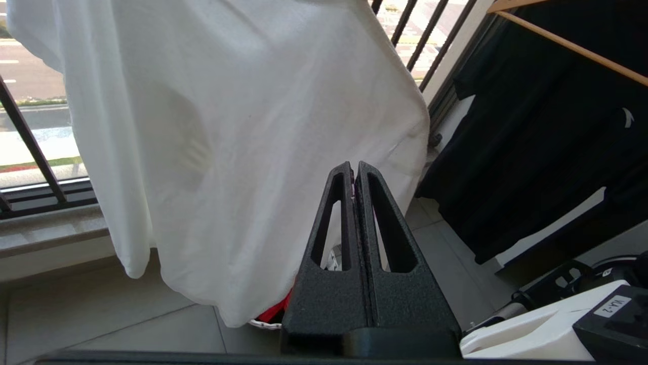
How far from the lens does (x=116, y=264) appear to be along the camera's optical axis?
1.054 metres

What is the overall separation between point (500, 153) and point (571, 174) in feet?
0.570

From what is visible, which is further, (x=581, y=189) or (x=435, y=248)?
(x=435, y=248)

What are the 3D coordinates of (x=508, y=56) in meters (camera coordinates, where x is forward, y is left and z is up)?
(0.815, -0.448, 0.328)

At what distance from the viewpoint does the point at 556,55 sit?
2.416 ft

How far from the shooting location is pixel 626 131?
677 millimetres

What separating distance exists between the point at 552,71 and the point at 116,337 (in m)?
1.357

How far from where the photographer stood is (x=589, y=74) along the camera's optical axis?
2.293 feet

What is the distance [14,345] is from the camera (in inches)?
34.24

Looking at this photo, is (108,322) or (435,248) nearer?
(108,322)

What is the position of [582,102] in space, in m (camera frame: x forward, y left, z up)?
(0.717, -0.557, 0.188)

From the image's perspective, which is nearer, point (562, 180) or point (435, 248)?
point (562, 180)

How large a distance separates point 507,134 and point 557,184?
0.553 feet

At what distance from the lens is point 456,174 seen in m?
1.042

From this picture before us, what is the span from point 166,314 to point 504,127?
1.141 m

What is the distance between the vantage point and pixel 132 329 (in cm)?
99.1

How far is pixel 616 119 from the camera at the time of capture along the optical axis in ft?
2.242

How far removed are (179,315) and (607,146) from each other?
4.072ft

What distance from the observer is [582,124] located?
727mm

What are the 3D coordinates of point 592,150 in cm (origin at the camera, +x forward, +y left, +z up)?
(73.3, -59.1, 8.4)

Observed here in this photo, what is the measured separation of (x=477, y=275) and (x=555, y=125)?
0.853 metres
